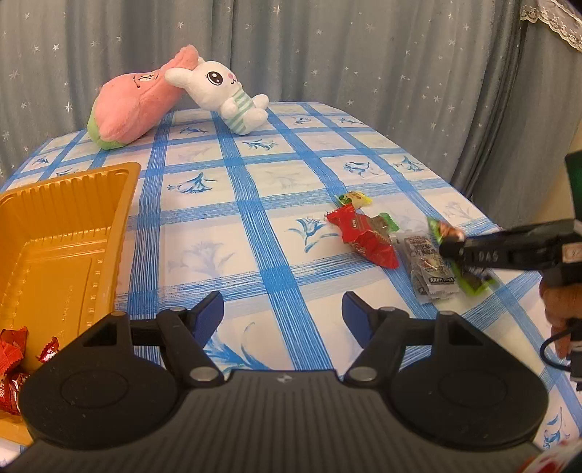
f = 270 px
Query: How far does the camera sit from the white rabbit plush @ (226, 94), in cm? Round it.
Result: 41 cm.
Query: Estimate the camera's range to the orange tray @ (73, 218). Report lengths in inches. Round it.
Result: 10 in.
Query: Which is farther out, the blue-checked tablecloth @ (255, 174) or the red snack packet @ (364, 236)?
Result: The blue-checked tablecloth.
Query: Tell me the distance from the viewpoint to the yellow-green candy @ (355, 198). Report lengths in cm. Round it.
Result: 33 cm.
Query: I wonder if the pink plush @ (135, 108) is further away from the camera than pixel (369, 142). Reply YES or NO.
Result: NO.
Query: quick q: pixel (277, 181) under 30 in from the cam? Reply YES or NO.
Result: YES.
